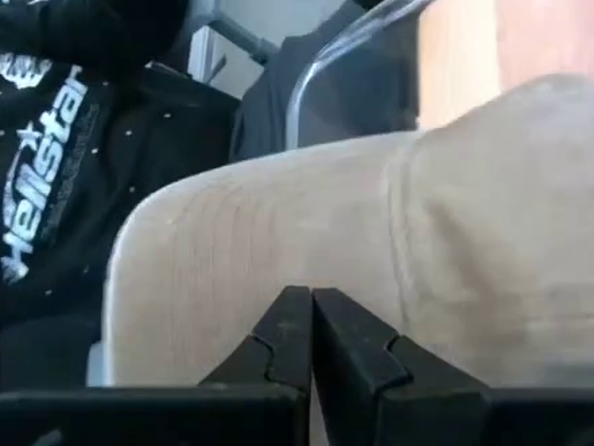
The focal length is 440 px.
**Question:** Of the two, point (449, 293) and the dark hoodie @ (10, 152), which is closest to the camera?
**Answer:** point (449, 293)

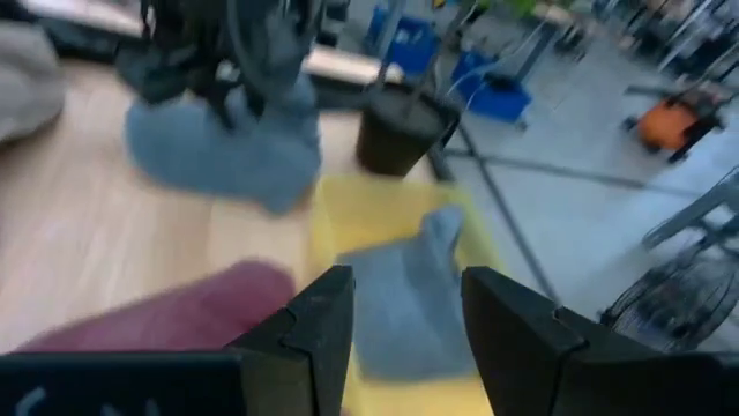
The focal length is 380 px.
**Question:** Of the two, point (718, 151) and the grey hat @ (403, 302), which is closest to the camera?
**Answer:** grey hat @ (403, 302)

